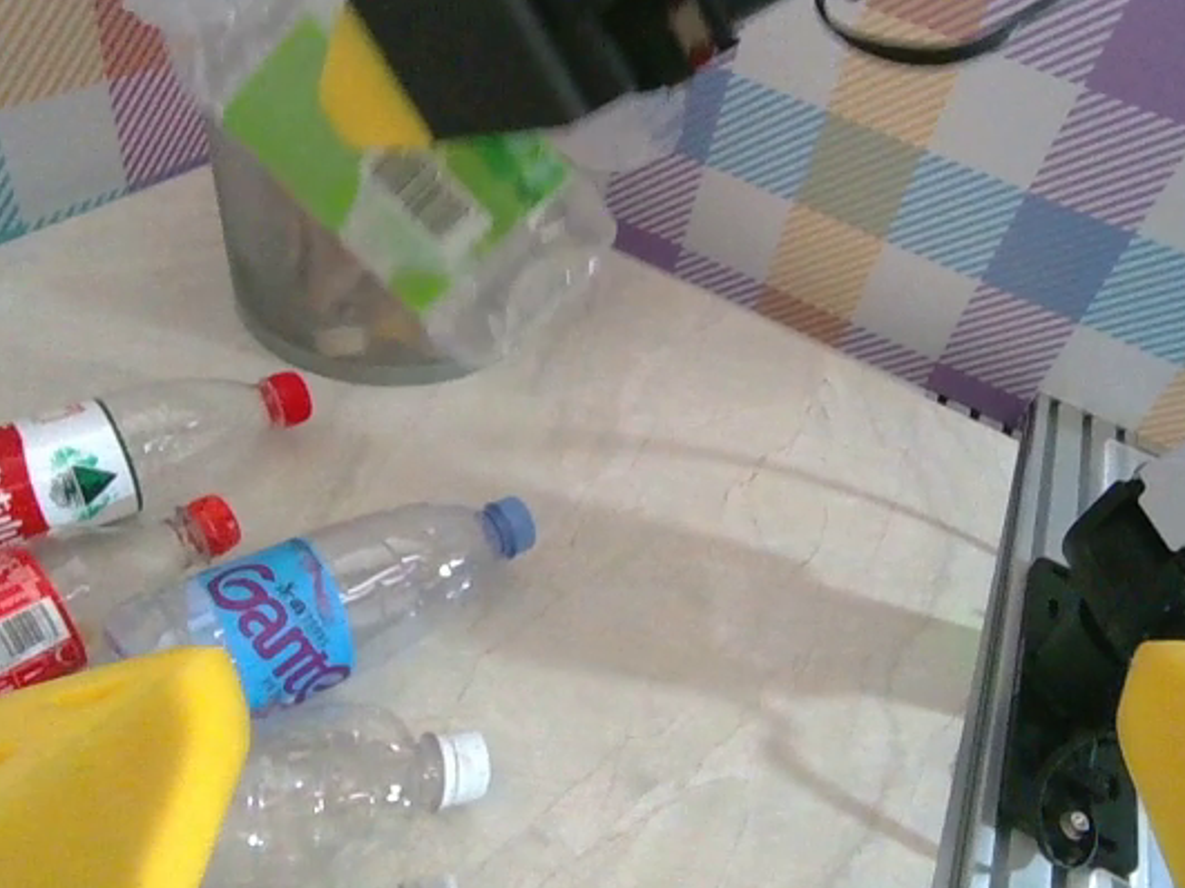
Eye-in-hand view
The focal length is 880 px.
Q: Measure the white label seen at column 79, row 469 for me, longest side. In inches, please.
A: 2.2
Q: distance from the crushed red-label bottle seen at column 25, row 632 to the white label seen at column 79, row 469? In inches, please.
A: 3.5
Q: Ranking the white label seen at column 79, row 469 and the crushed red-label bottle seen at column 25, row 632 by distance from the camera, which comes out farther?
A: white label
